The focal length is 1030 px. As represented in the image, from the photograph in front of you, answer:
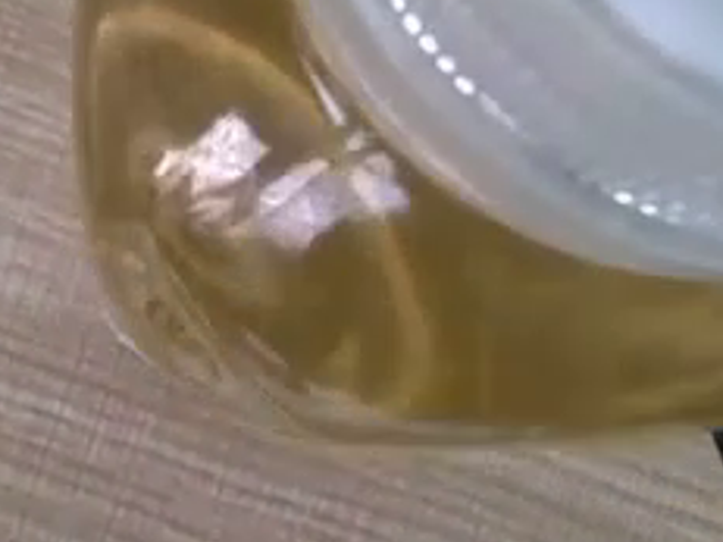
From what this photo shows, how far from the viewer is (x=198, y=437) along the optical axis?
0.182 meters

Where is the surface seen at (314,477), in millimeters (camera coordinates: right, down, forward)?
(-9, 36, 188)

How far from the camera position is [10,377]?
0.569 ft

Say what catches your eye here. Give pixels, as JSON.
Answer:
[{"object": "bottle", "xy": [455, 161]}]

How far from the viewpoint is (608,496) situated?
203mm

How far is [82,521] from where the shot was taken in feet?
0.575

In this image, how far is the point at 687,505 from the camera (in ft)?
0.681

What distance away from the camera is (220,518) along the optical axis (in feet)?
0.598

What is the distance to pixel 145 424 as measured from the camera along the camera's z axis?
7.07 inches

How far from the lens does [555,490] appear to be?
20.1 centimetres
